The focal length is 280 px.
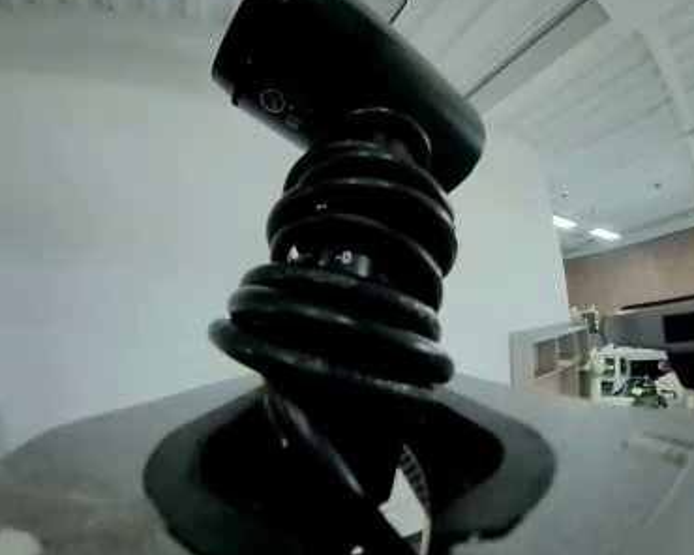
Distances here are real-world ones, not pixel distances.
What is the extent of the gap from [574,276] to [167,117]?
6.938m

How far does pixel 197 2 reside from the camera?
84.2 cm

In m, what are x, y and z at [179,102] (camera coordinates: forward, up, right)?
(0.875, 0.674, -0.675)

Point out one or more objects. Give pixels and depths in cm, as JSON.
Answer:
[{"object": "hair dryer", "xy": [347, 90], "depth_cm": 9.9}]

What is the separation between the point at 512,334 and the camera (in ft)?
5.058

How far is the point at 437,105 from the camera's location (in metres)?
0.111

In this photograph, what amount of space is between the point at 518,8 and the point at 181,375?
2.007m

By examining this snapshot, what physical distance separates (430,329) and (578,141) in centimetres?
259.6

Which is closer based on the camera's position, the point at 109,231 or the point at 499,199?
the point at 109,231

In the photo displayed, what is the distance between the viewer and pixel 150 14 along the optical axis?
798 mm

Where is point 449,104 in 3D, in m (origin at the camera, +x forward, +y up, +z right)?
(0.113, 0.080, 0.050)

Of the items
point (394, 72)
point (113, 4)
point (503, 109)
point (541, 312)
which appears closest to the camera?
point (394, 72)

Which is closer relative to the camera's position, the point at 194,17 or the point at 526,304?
the point at 194,17

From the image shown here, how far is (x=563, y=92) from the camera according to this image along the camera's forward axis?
4.041 ft

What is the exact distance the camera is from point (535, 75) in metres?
1.057

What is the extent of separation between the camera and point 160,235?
84.0cm

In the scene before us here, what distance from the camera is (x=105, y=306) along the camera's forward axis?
29.36 inches

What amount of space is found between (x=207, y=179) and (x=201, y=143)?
0.505ft
